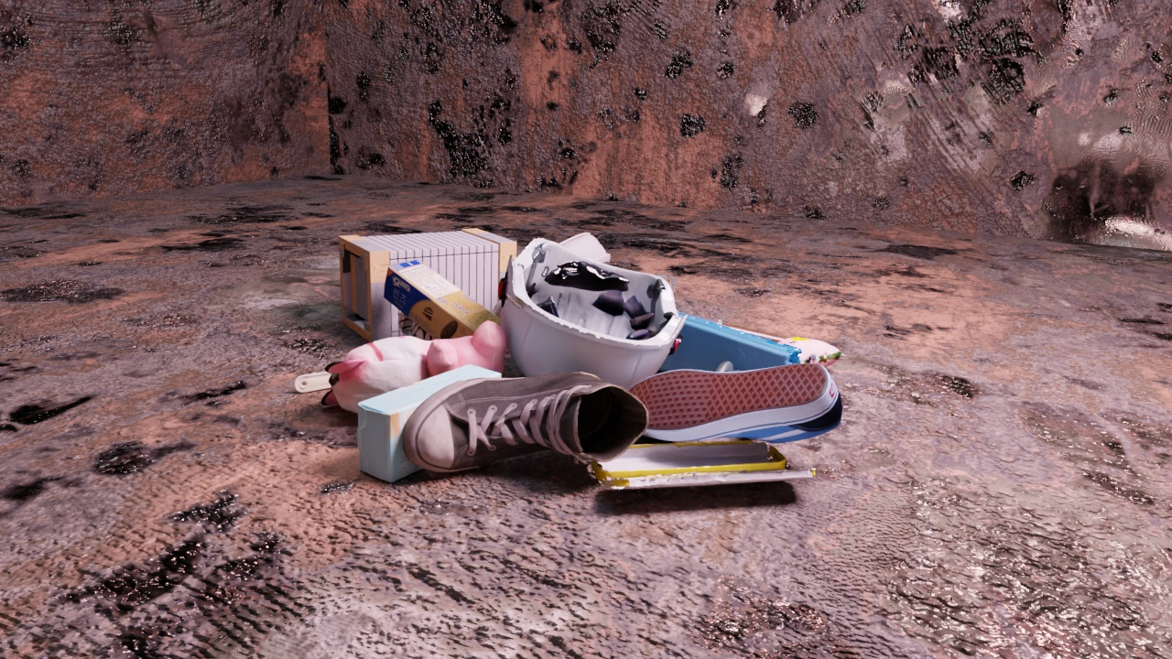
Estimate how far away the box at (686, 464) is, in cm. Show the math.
Edges: (594, 477), (812, 468)
Actual span ≈ 22.2 cm
Apparent span = sqrt((812 - 594)^2 + (477 - 468)^2) = 218 px
Focal length ≈ 840 px
Depth = focal length * actual span / apparent span = 840 * 22.2 / 218 = 85.5 cm
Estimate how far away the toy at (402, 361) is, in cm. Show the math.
Edges: (322, 398), (506, 348)
Actual span ≈ 22.6 cm
Apparent span = sqrt((506 - 322)^2 + (398 - 348)^2) = 191 px
Depth = focal length * actual span / apparent span = 840 * 22.6 / 191 = 99.4 cm
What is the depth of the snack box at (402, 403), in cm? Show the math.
Edges: (357, 426), (501, 377)
Actual span ≈ 16.2 cm
Apparent span = sqrt((501 - 357)^2 + (426 - 377)^2) = 152 px
Depth = focal length * actual span / apparent span = 840 * 16.2 / 152 = 89.5 cm
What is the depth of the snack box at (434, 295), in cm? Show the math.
Edges: (387, 269), (474, 332)
Actual span ≈ 14.7 cm
Apparent span = sqrt((474 - 387)^2 + (332 - 269)^2) = 107 px
Depth = focal length * actual span / apparent span = 840 * 14.7 / 107 = 115.4 cm
